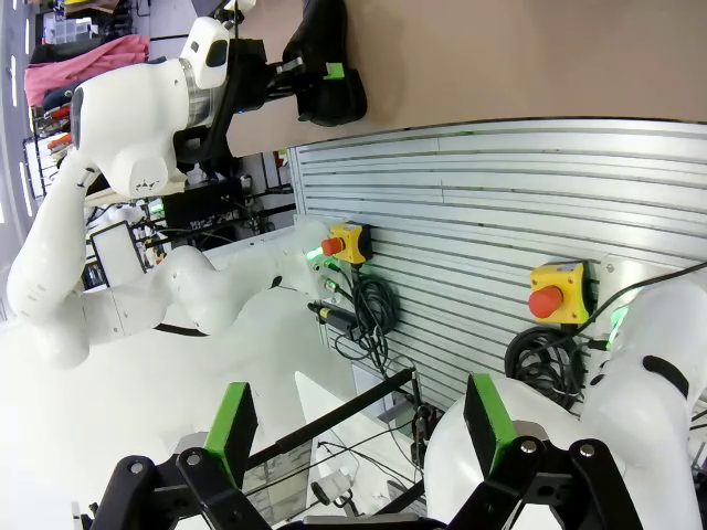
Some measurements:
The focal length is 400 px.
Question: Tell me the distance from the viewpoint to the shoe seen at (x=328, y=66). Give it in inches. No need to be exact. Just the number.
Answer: 20

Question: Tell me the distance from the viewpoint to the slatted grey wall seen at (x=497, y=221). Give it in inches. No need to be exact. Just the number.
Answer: 24

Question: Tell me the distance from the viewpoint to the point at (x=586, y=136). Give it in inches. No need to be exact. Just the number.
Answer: 18

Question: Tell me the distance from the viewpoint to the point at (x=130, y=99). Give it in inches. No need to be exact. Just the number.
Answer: 13

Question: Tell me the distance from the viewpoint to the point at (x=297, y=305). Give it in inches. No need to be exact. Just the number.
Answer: 61

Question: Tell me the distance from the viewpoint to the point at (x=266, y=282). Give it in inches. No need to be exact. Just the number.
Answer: 36

